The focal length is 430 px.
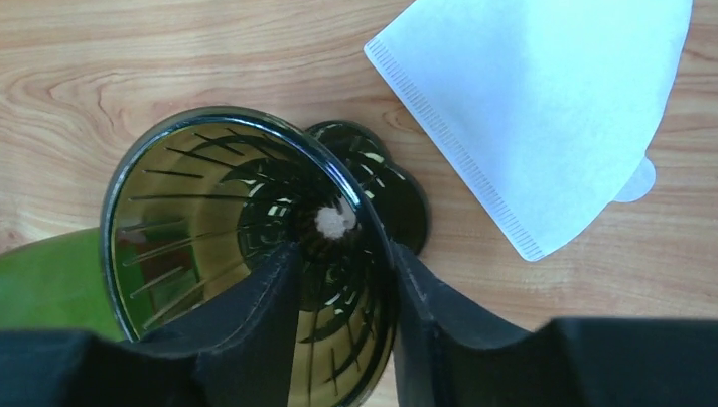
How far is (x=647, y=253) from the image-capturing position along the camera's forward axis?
167mm

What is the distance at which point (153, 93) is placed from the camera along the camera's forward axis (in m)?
0.23

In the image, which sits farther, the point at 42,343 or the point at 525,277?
the point at 525,277

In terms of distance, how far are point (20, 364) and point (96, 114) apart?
25.3 cm

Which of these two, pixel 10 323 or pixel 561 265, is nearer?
pixel 10 323

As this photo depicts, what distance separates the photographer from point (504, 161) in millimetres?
176

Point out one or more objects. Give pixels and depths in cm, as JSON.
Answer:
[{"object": "dripper", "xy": [225, 223], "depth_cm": 17.0}, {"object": "coffee filter", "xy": [547, 91], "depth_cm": 16.7}]

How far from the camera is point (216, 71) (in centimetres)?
21.2

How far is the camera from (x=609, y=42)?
157 mm

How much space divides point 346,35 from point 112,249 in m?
0.13

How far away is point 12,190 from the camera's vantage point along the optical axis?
27.8 centimetres

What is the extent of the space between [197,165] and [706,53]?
0.18 metres

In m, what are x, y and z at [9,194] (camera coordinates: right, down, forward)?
(-0.234, -0.006, 0.279)

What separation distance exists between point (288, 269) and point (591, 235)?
12.3cm

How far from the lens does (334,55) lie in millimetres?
191

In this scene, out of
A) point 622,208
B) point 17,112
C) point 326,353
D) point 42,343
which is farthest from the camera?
point 17,112

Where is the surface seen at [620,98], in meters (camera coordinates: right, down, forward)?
(0.096, -0.038, 0.159)

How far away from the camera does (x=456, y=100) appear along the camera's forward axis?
0.18 metres
